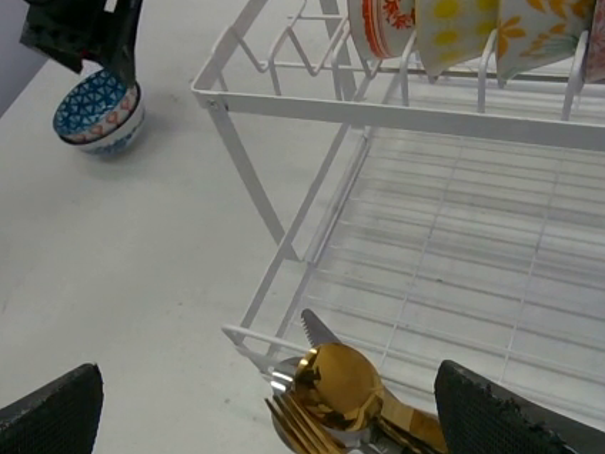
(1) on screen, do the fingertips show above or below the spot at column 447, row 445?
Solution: Above.
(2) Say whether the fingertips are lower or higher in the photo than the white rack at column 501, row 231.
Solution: Lower.
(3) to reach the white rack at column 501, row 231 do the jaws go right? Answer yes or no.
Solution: Yes.
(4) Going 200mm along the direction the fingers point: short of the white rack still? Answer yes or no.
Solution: Yes.
